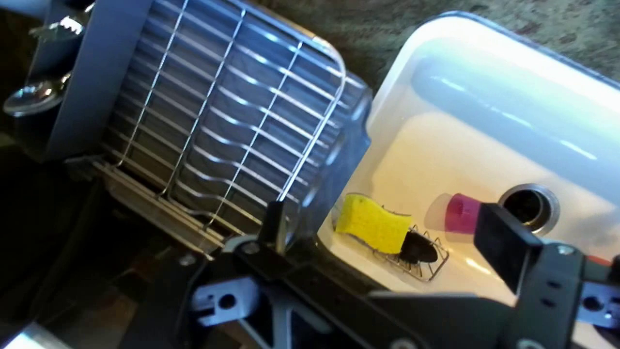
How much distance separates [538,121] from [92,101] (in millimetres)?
721

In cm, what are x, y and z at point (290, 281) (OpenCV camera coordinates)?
(-0.6, 2.7, 9.1)

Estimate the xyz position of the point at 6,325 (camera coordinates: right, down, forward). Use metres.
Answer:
(-0.301, 0.147, 0.350)

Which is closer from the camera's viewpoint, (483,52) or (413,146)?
(483,52)

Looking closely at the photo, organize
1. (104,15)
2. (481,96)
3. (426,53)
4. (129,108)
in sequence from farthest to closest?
(481,96)
(426,53)
(129,108)
(104,15)

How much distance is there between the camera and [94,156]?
52.9 cm

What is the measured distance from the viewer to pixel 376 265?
588 mm

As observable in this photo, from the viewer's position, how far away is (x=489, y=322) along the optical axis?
0.282 feet

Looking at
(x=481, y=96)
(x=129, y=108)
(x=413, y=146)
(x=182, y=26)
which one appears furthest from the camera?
(x=413, y=146)

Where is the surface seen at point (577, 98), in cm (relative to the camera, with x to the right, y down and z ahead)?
(38.0, -11.1, 51.0)

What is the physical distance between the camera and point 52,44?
1.507 feet

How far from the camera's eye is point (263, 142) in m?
0.500

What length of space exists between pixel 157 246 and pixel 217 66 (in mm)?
322

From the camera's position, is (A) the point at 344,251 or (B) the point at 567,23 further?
(A) the point at 344,251

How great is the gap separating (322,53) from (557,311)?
0.420m

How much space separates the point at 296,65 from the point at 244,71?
0.073 meters

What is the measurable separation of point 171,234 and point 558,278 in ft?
1.564

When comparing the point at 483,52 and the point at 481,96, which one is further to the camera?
the point at 481,96

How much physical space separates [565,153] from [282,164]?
20.65 inches

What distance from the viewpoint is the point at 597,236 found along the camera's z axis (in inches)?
26.26

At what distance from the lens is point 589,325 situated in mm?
670

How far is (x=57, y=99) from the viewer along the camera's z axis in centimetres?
46.5

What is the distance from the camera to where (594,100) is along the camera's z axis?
0.486 metres
